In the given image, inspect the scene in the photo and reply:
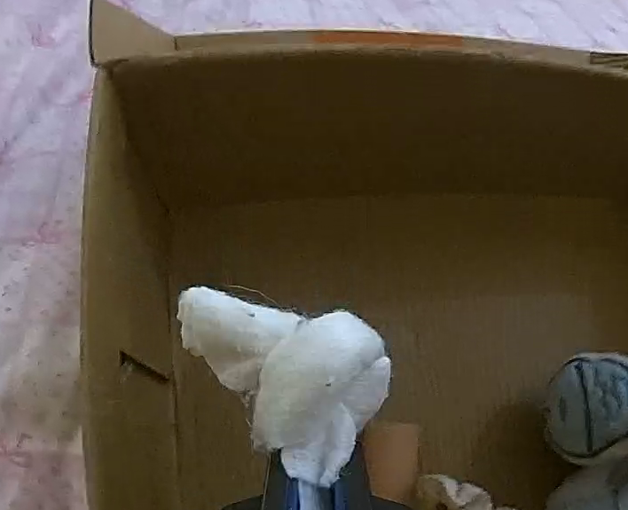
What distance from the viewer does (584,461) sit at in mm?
191

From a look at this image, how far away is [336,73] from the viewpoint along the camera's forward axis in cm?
16.7

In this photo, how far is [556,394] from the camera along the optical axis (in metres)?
0.204

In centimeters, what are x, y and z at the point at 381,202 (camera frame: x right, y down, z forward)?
(3.2, -2.5, 25.6)

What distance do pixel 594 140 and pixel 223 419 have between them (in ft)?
0.654

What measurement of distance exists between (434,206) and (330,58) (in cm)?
11.7

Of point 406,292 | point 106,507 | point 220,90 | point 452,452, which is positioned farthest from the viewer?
point 406,292

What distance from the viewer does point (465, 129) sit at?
20.3cm

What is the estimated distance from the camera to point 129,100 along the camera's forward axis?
16.5 cm

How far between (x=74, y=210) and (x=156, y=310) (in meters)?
0.135

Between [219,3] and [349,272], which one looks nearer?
[349,272]

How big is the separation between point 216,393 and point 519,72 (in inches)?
6.78

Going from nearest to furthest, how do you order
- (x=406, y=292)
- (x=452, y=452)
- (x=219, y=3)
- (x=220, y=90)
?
1. (x=220, y=90)
2. (x=452, y=452)
3. (x=406, y=292)
4. (x=219, y=3)

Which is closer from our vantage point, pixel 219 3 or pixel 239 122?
pixel 239 122

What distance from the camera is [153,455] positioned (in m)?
0.176

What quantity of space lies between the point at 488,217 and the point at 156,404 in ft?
0.574

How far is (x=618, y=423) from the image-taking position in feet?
0.574

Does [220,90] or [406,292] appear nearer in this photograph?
[220,90]

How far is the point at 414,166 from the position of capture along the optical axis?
9.11 inches

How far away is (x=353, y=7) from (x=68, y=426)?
49.6 centimetres

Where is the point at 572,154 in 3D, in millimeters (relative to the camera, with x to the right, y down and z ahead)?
(115, -47, 223)

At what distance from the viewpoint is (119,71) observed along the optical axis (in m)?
0.152

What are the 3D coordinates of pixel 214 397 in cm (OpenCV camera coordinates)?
(-4.2, 6.0, 22.3)
